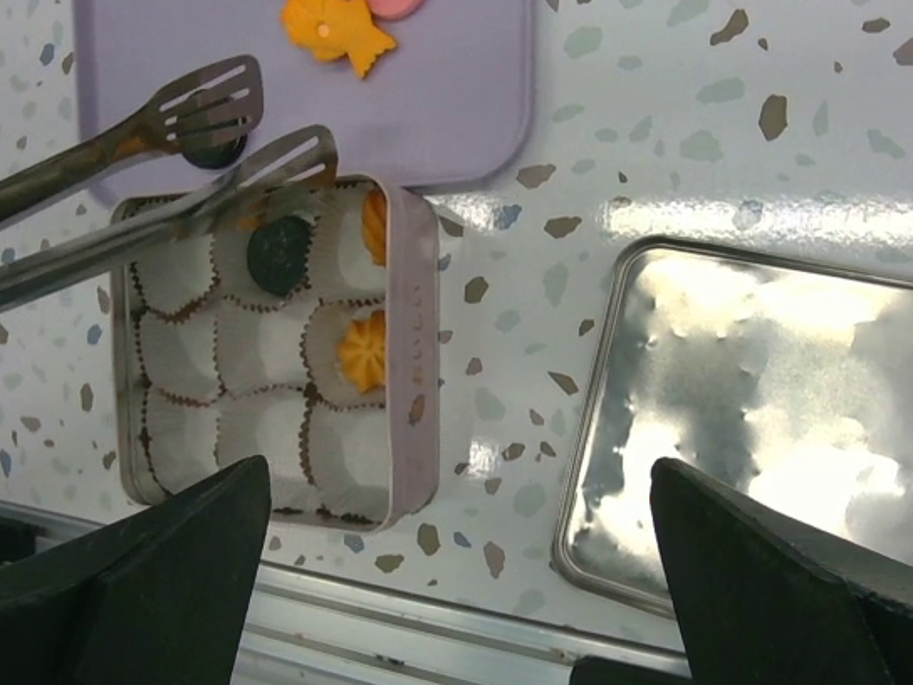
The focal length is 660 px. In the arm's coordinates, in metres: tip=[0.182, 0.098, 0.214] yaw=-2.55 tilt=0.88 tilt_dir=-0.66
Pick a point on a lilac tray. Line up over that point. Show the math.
Lilac tray: at (438, 116)
Where the gripper would land: (601, 408)
Gap right in the picture ≈ -0.088 m
Gap up in the picture ≈ 0.156 m
Picture right, in the arm's axes = (cos(yaw), sin(yaw)) = (cos(-2.55), sin(-2.55)) = (-0.830, -0.558)
Picture up, in the arm's axes = (-sin(yaw), cos(yaw)) = (0.558, -0.830)
Move = gap right * picture right + gap up * picture up = -0.088 * (-0.830, -0.558) + 0.156 * (0.558, -0.830) = (0.160, -0.080) m
New position = tip + move = (0.182, 0.098) + (0.160, -0.080) = (0.342, 0.018) m
Length of the move = sqrt(0.160^2 + (-0.080)^2) = 0.179 m
Already lined up (within 0.02 m)? 0.179 >= 0.02, so no
